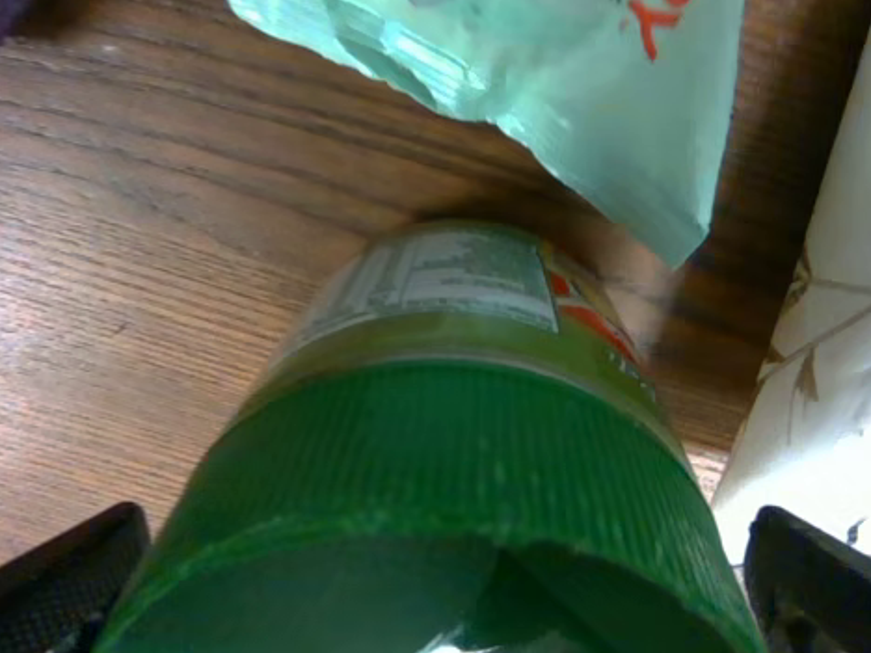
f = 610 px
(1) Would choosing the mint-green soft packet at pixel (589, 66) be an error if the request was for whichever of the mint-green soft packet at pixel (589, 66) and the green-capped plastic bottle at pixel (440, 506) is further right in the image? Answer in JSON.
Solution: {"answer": "no"}
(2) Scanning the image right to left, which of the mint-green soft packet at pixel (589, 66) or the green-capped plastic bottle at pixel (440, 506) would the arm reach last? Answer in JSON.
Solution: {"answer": "the green-capped plastic bottle"}
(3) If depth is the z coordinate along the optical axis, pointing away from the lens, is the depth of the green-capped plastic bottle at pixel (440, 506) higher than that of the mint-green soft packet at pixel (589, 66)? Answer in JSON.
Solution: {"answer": "no"}
